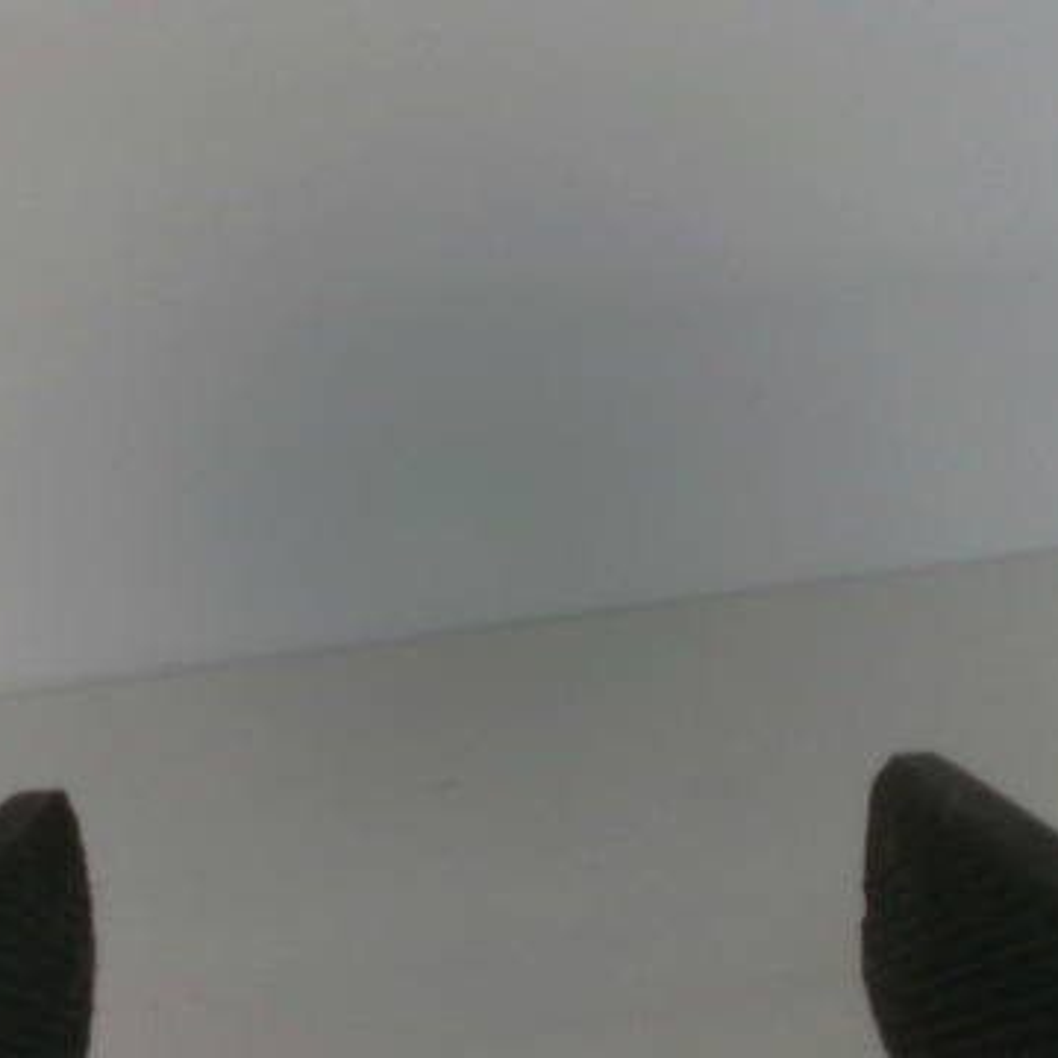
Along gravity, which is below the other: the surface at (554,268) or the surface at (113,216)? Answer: the surface at (554,268)
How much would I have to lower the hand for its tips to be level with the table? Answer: ~262 mm
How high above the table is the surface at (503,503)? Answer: ~70 mm
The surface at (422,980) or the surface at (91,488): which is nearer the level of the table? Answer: the surface at (422,980)
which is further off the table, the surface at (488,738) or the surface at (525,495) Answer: the surface at (525,495)
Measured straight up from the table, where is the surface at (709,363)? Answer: ~129 mm
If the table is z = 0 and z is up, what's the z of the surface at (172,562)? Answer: ~58 mm
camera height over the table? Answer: ~341 mm
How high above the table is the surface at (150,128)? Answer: ~253 mm
